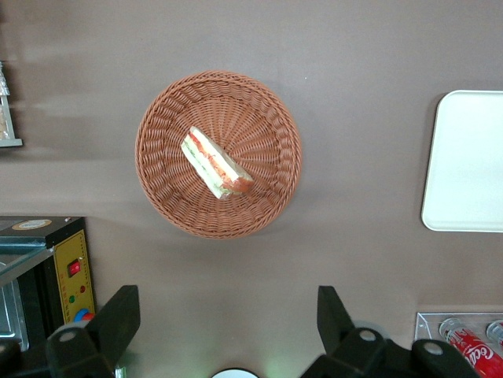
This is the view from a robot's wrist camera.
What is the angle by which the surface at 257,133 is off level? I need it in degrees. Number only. 2
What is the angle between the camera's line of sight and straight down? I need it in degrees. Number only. 12
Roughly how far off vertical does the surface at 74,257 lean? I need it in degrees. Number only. 2
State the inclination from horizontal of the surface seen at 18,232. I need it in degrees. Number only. 89
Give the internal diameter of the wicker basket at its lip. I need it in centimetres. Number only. 27.5
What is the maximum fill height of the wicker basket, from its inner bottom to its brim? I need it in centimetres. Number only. 4.2
